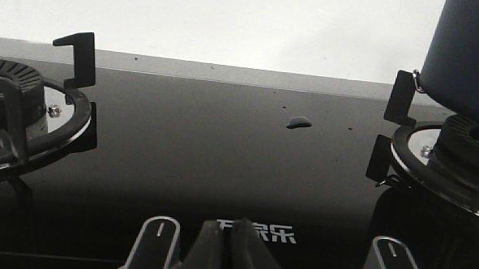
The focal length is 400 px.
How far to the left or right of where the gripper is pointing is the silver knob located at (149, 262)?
Left: 0.029 m
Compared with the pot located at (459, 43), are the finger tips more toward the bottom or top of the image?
Bottom
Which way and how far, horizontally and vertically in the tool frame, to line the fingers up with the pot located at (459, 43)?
Right: 0.161 m; up: 0.035 m
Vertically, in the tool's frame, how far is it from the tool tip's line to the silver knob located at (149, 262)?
Down: 0.024 m
